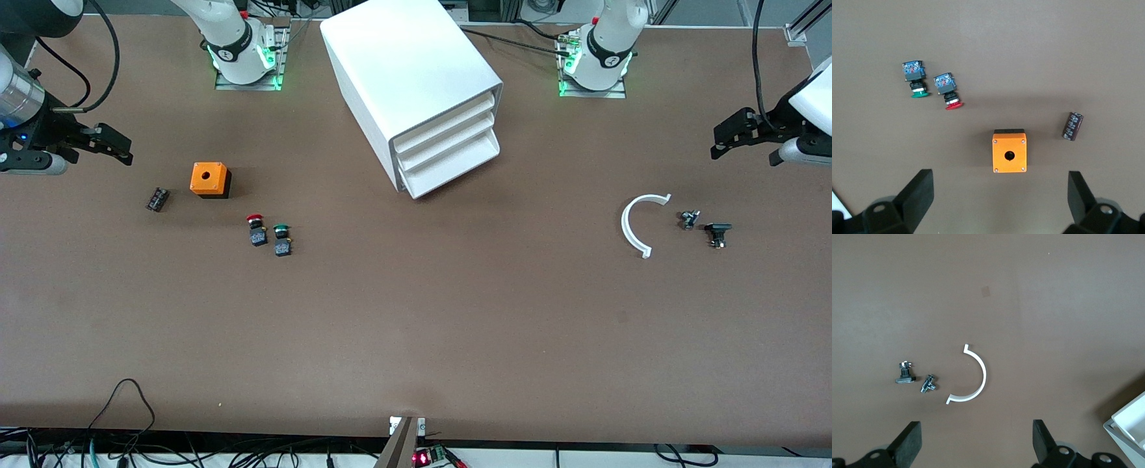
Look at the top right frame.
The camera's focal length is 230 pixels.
which closer to fingertip, the box at column 1010, row 152 or the green button at column 915, row 79

The box

how far should the hand go to the side and up or down to be in front of the red button at column 948, row 91
I need it in cm. Roughly is fine.

14 centimeters left; 3 centimeters up

How far ahead along the tool axis is the red button at column 948, row 91 from the TCP, in cm? Roughly is fine.

34 centimeters

